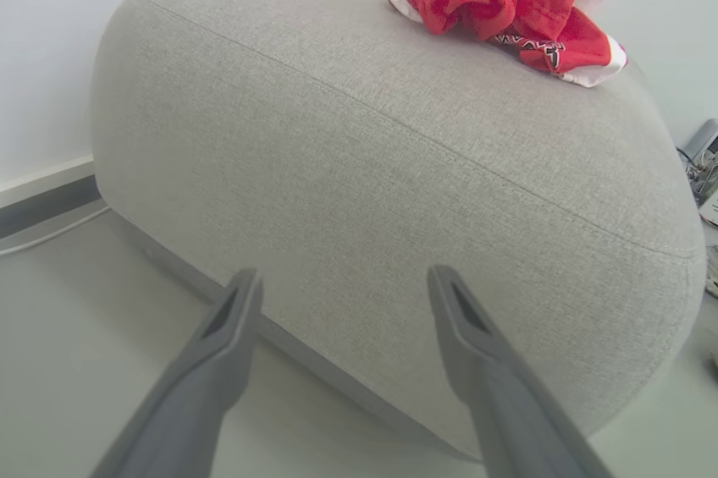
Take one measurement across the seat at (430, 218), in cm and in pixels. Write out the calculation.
Physical size ≈ 51.7 cm
Edge pixels: (92, 85), (693, 322)
Size in pixels = √((693 − 92)² + (322 − 85)²) = 646 px
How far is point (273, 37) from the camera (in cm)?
31.3
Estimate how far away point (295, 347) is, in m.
0.401
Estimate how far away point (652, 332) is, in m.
0.258
